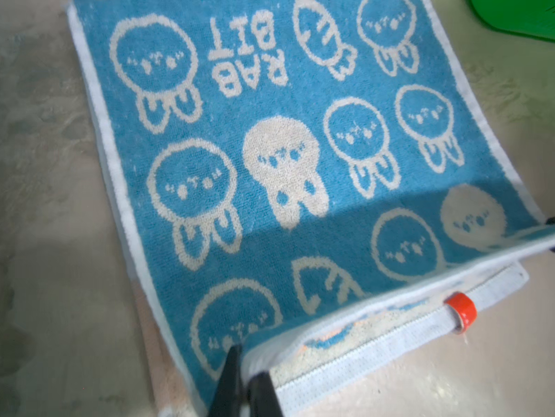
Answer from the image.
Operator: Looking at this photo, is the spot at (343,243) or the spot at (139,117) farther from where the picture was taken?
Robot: The spot at (343,243)
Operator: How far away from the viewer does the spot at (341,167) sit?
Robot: 161 mm
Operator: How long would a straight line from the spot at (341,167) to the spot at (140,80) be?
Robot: 136 mm
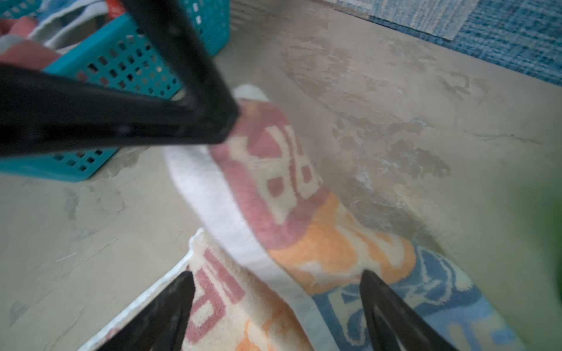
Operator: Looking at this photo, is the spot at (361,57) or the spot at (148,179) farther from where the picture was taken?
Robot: The spot at (361,57)
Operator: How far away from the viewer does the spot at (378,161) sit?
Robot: 214 mm
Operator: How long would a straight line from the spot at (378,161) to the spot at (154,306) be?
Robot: 217 mm
